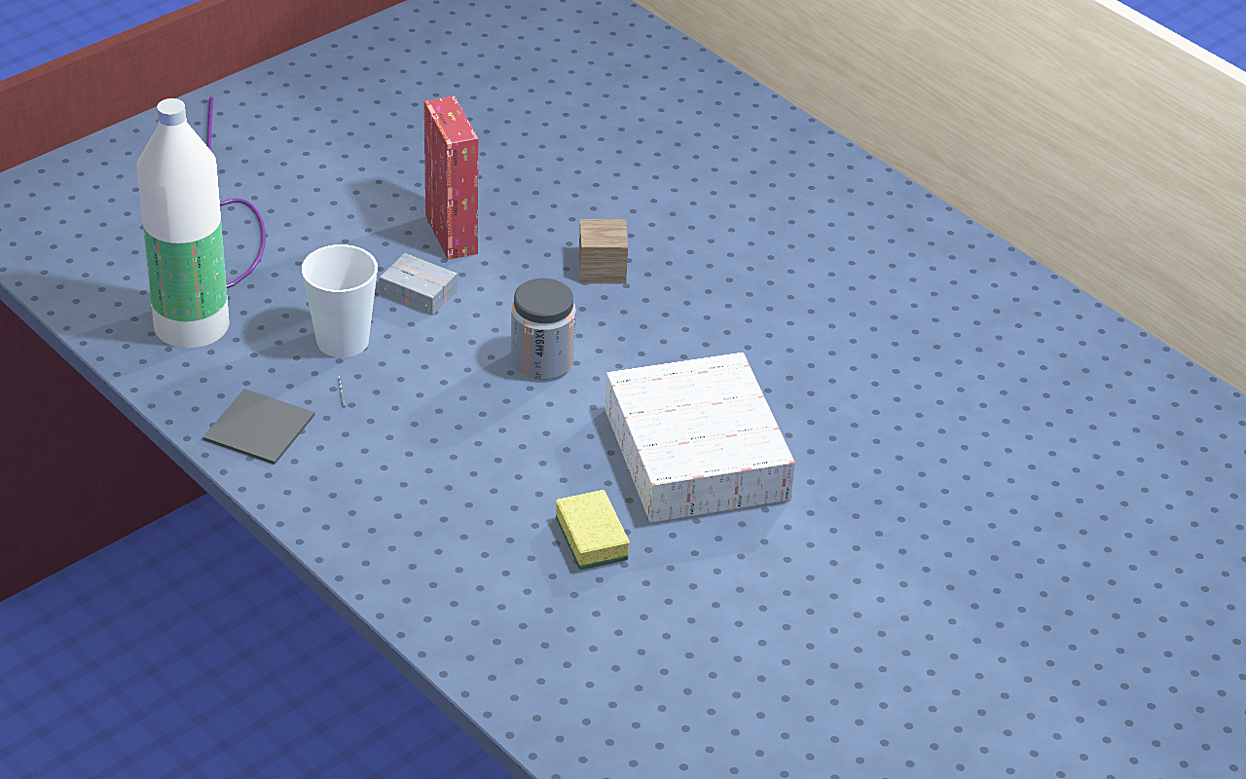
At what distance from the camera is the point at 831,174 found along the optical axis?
3.247 meters

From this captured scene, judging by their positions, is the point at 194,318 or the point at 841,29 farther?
the point at 841,29

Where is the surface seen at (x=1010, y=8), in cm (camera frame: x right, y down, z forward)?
(45.8, -45.0, 297.6)

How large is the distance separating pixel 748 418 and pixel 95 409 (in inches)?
44.71

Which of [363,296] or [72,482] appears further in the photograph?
[72,482]

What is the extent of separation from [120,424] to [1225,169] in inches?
63.12

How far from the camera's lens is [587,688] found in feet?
8.417

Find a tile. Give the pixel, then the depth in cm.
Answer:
[259,426], 283.4 cm

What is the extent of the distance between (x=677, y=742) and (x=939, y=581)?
1.212ft

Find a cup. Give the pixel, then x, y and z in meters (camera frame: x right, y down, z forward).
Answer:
(341, 297), at (-0.320, -0.105, 2.862)

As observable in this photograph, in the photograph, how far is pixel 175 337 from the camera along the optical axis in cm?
293.0

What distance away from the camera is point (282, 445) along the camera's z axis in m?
2.813

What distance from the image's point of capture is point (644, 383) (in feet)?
9.308

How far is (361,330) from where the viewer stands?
9.573 ft

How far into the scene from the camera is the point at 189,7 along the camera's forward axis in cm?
326.8

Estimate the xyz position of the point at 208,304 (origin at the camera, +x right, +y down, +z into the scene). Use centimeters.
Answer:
(-47.8, -9.8, 290.9)

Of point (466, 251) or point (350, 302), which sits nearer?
point (350, 302)

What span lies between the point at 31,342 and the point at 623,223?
862mm

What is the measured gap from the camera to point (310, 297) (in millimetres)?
2886
